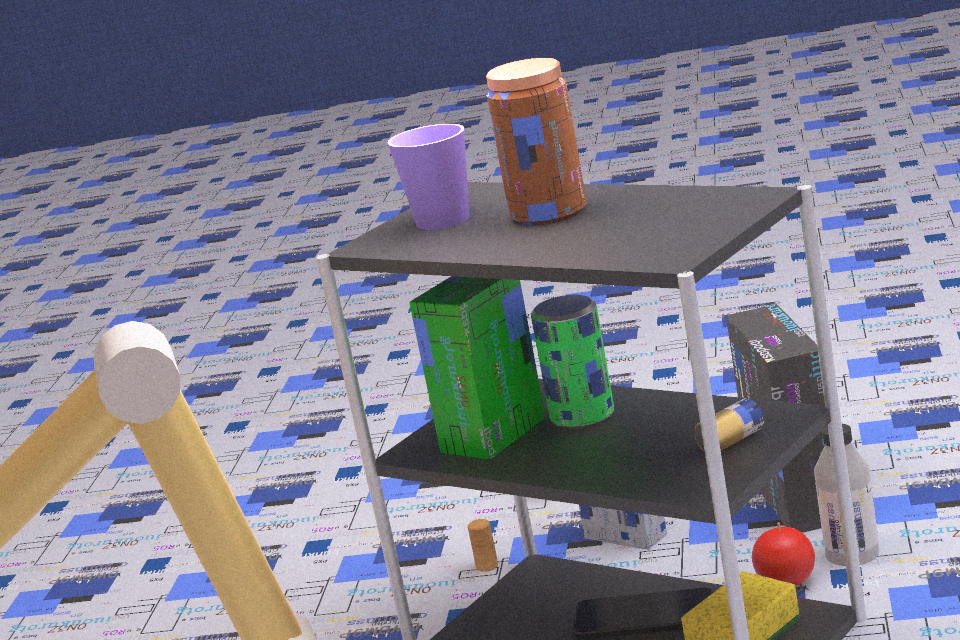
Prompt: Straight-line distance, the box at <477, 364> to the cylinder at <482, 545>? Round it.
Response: 0.4 m.

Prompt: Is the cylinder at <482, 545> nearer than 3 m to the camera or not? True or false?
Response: True.

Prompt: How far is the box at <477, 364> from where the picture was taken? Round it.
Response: 1.8 m.

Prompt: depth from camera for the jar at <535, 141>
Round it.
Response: 1.7 m.

